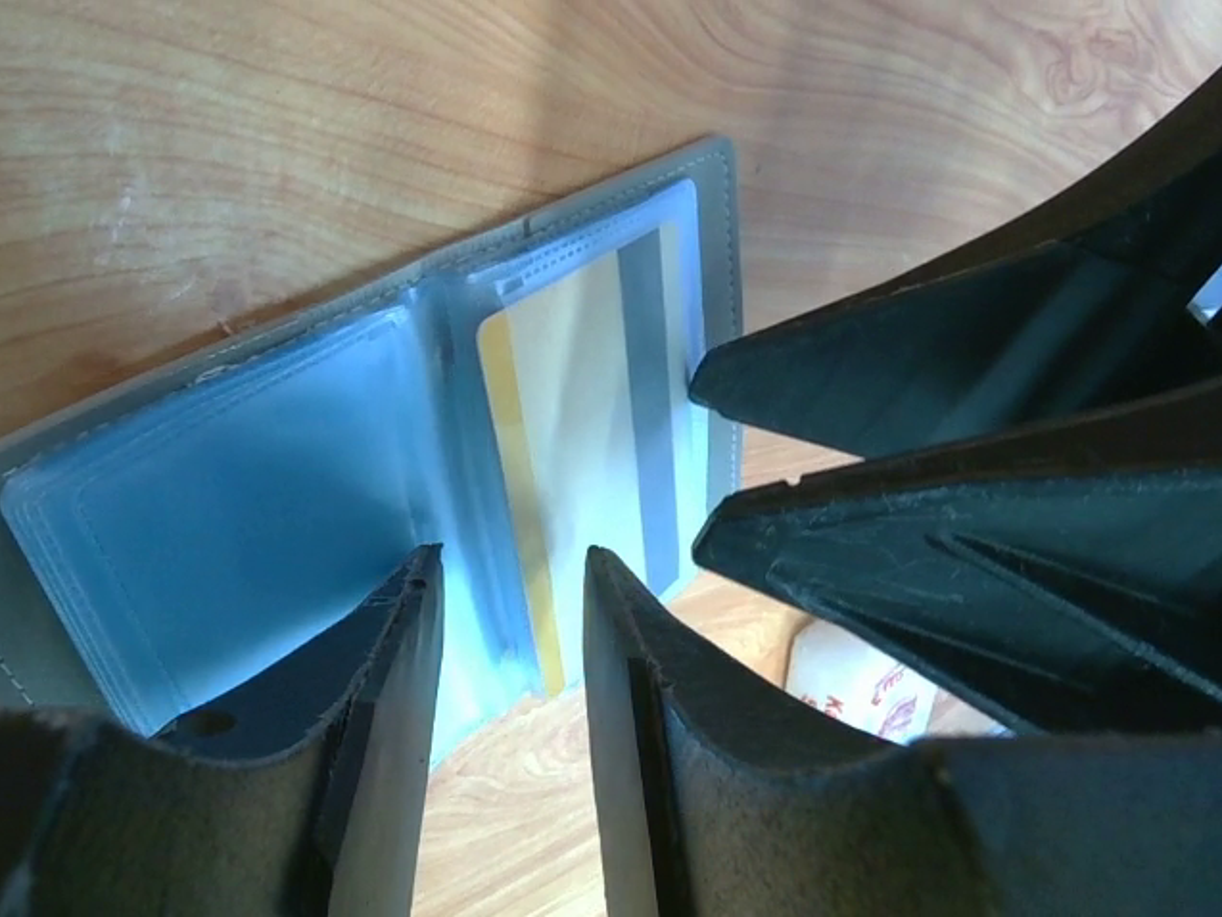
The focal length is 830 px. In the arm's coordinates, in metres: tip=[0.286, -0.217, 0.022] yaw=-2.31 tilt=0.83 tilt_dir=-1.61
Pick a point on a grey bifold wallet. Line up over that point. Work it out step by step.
Grey bifold wallet: at (127, 553)
Where the gripper would land: (488, 548)
Offset right in the picture ≈ -0.061 m
Offset up in the picture ≈ 0.018 m
Picture right, in the arm's axes = (cos(yaw), sin(yaw)) = (cos(-2.31), sin(-2.31)) = (-0.674, -0.739)
Picture up, in the arm's axes = (-sin(yaw), cos(yaw)) = (0.739, -0.674)
Move = offset right * picture right + offset up * picture up = -0.061 * (-0.674, -0.739) + 0.018 * (0.739, -0.674) = (0.054, 0.033) m
New position = tip + move = (0.286, -0.217) + (0.054, 0.033) = (0.340, -0.184) m
Length of the move = sqrt(0.054^2 + 0.033^2) = 0.063 m
Already lined up (within 0.02 m)? 0.063 >= 0.02, so no
